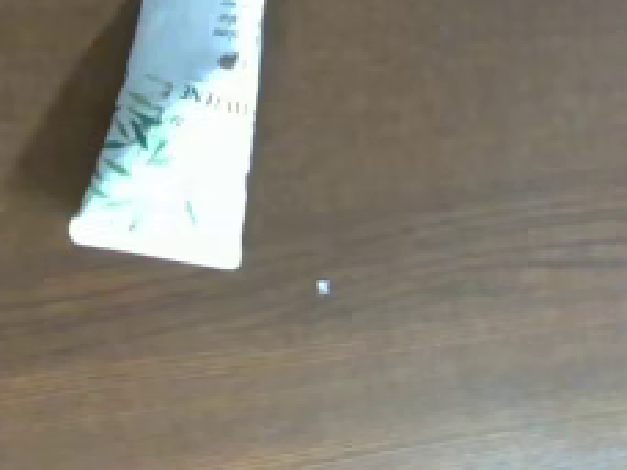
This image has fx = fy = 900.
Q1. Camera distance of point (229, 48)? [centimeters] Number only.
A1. 34.1

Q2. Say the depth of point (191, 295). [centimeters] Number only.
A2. 38.7

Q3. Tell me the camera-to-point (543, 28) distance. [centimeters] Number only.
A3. 42.3

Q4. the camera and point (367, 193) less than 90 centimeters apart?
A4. Yes

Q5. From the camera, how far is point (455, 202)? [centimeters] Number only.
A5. 41.6

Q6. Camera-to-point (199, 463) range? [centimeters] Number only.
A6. 39.2

